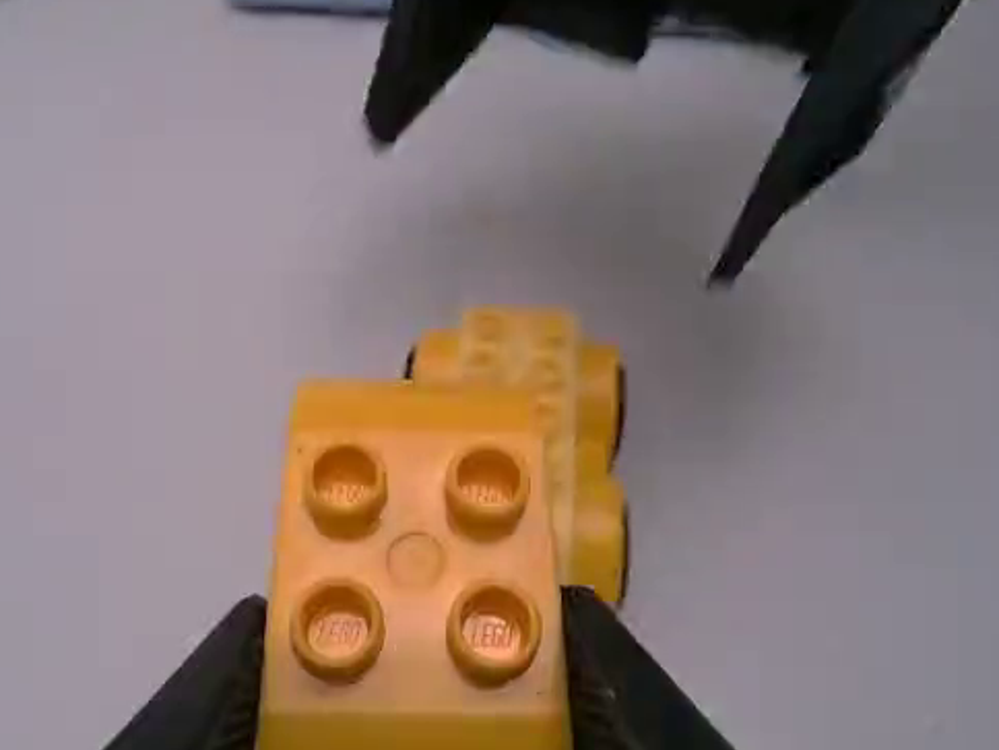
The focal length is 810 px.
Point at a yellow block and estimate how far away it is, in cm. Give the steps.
Location: (411, 707)
Opposite edges: (269, 607), (558, 607)
Size in pixels = 558 - 269 = 289 px
Actual size: about 3.1 cm
Distance from the camera = focal length * actual size / size in pixels = 810 * 3.1 / 289 = 8.7 cm
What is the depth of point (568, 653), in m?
0.082
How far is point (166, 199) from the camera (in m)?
0.348
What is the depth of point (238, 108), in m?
0.411
